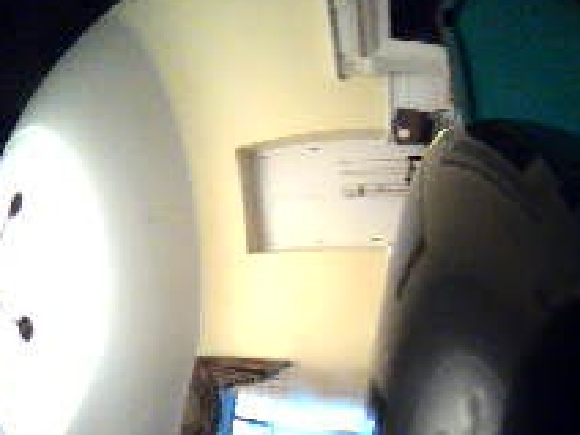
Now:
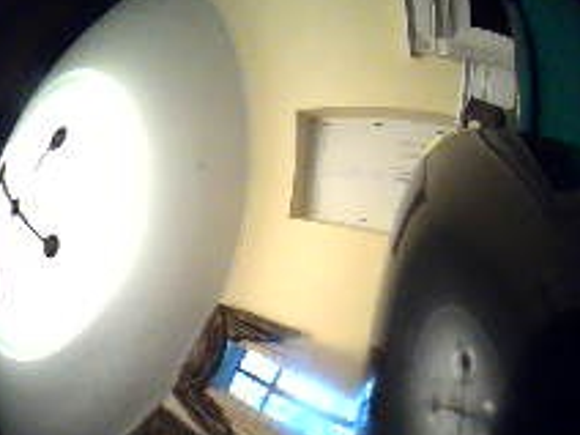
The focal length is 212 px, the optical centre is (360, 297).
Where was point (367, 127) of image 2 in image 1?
[304, 153]
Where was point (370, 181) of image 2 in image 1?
[318, 203]
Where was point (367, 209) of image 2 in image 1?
[320, 231]
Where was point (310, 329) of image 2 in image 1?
[297, 355]
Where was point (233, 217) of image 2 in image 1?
[191, 266]
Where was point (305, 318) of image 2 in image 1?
[288, 347]
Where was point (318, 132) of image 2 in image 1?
[257, 166]
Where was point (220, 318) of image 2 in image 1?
[204, 371]
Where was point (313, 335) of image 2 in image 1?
[301, 360]
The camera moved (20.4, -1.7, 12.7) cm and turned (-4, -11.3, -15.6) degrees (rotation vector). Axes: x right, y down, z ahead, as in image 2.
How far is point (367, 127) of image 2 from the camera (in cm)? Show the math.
Match in image 1: (304, 153)
Lens distortion: too large to triangulate
Estimated depth ≈ 210.9 cm
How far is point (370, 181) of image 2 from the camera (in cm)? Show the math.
Match in image 1: (318, 203)
Lens distortion: too large to triangulate
Estimated depth ≈ 238.1 cm
